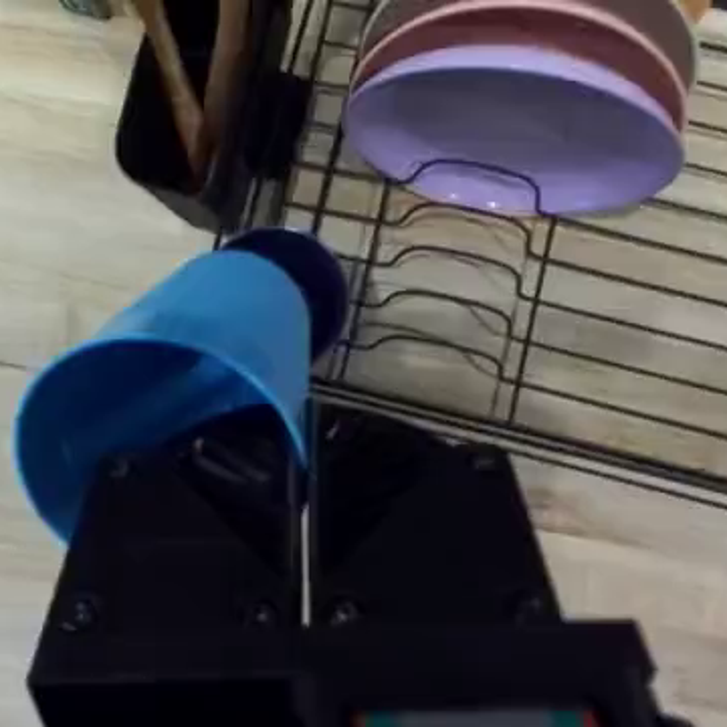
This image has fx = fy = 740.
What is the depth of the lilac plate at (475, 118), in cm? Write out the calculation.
Physical span ≈ 17.1 cm
Edges: (346, 130), (675, 130)
Apparent span = 675 - 346 = 329 px
Distance = focal length × physical span / apparent span = 740 × 17.1 / 329 = 38.5 cm
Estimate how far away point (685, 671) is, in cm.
46.9
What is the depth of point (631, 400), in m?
0.480
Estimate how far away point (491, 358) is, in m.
0.485
